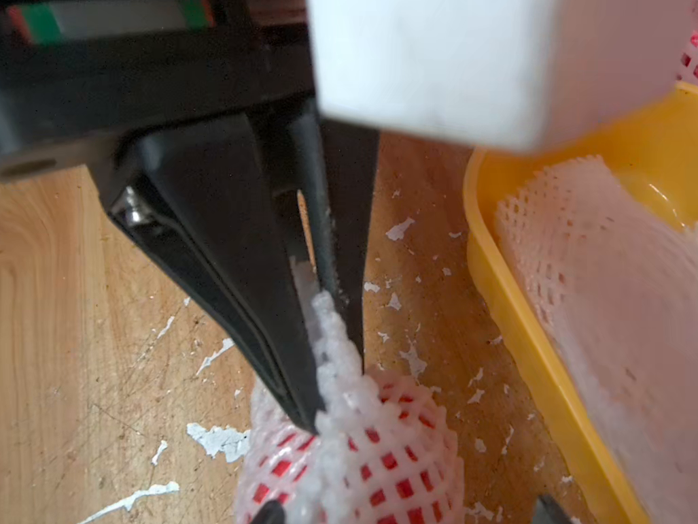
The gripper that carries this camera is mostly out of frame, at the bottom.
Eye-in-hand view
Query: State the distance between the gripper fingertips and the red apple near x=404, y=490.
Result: 0.5 in
